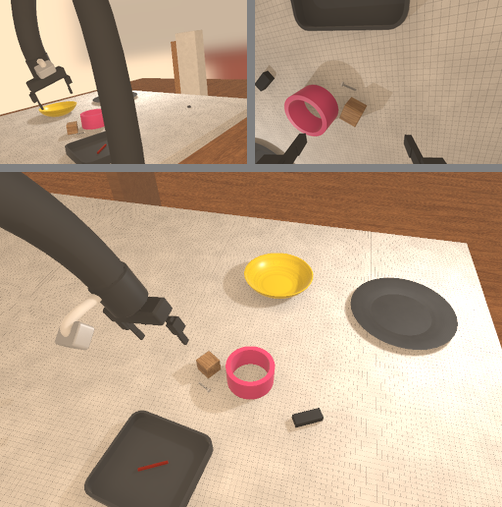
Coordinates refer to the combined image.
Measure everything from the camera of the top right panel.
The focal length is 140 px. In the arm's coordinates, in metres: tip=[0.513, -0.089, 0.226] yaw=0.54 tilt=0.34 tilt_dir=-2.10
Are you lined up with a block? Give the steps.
Block: pixel (264, 80)
Going straight down, the gripper lands at: (381, 85)
Gap right in the image ≈ -0.257 m
Gap up in the image ≈ -0.015 m, ignoring height (the point only appears above the landing spot because of the viewpoint)
Image right, in the arm's axes = (cos(yaw), sin(yaw)) = (cos(0.54), sin(0.54)) = (0.858, 0.514)
Image up, in the arm's axes = (-sin(yaw), cos(yaw)) = (-0.514, 0.858)
Move = gap right · image right + gap up · image up = -0.257 · (0.858, 0.514) + (-0.015) · (-0.514, 0.858) = (-0.213, -0.145) m
New position = tip + move = (0.513, -0.089) + (-0.213, -0.145) = (0.300, -0.234) m
Distance to move = √((-0.213)² + (-0.145)²) = 0.258 m
Lined up (within 0.02 m)? 0.258 ≥ 0.02, so no
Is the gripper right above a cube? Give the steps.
Cube: pixel (352, 111)
Going straight down, the gripper lands at: (381, 85)
Gap right in the image ≈ -0.041 m
Gap up in the image ≈ -0.039 m
Image right, in the arm's axes = (cos(yaw), sin(yaw)) = (cos(0.54), sin(0.54)) = (0.858, 0.514)
Image up, in the arm's axes = (-sin(yaw), cos(yaw)) = (-0.514, 0.858)
Move = gap right · image right + gap up · image up = -0.041 · (0.858, 0.514) + (-0.039) · (-0.514, 0.858) = (-0.015, -0.055) m
New position = tip + move = (0.513, -0.089) + (-0.015, -0.055) = (0.498, -0.144) m
Distance to move = √((-0.015)² + (-0.055)²) = 0.057 m
Lined up (within 0.02 m)? 0.057 ≥ 0.02, so no
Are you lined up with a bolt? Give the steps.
Bolt: pixel (347, 86)
Going straight down, the gripper lands at: (381, 85)
Gap right in the image ≈ -0.061 m
Gap up in the image ≈ -0.007 m
Image right, in the arm's axes = (cos(yaw), sin(yaw)) = (cos(0.54), sin(0.54)) = (0.858, 0.514)
Image up, in the arm's axes = (-sin(yaw), cos(yaw)) = (-0.514, 0.858)
Move = gap right · image right + gap up · image up = -0.061 · (0.858, 0.514) + (-0.007) · (-0.514, 0.858) = (-0.049, -0.037) m
New position = tip + move = (0.513, -0.089) + (-0.049, -0.037) = (0.464, -0.126) m
Distance to move = √((-0.049)² + (-0.037)²) = 0.061 m
Lined up (within 0.02 m)? 0.061 ≥ 0.02, so no
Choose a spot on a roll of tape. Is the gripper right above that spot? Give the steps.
Roll of tape: pixel (304, 116)
Going straight down, the gripper lands at: (381, 85)
Gap right in the image ≈ -0.164 m
Gap up in the image ≈ -0.088 m
Image right, in the arm's axes = (cos(yaw), sin(yaw)) = (cos(0.54), sin(0.54)) = (0.858, 0.514)
Image up, in the arm's axes = (-sin(yaw), cos(yaw)) = (-0.514, 0.858)
Move = gap right · image right + gap up · image up = -0.164 · (0.858, 0.514) + (-0.088) · (-0.514, 0.858) = (-0.095, -0.160) m
New position = tip + move = (0.513, -0.089) + (-0.095, -0.160) = (0.418, -0.249) m
Distance to move = √((-0.095)² + (-0.160)²) = 0.186 m
Lined up (within 0.02 m)? 0.186 ≥ 0.02, so no
